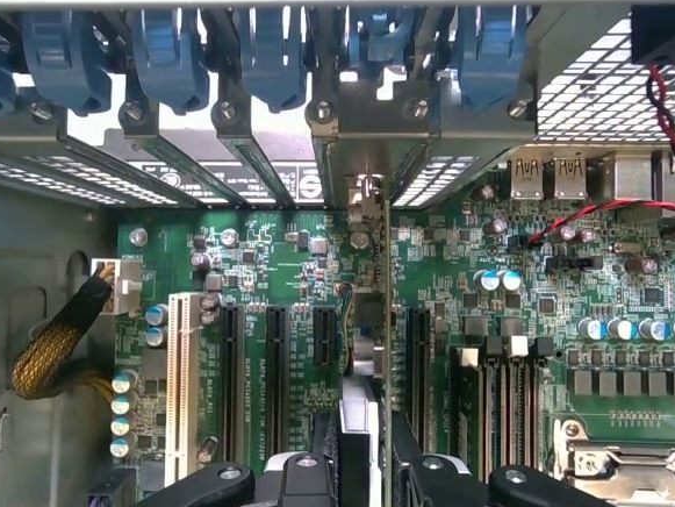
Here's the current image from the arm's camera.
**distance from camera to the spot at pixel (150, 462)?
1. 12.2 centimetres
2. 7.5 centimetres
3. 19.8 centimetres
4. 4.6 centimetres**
3.

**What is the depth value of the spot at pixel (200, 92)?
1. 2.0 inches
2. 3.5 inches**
2.

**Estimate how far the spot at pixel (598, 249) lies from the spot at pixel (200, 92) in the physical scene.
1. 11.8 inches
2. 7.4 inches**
2.

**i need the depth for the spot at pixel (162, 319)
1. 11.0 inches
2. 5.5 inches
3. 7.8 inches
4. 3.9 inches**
3.

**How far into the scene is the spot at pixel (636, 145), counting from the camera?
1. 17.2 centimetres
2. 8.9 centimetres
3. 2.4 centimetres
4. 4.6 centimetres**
1.

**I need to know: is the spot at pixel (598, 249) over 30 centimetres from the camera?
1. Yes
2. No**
2.

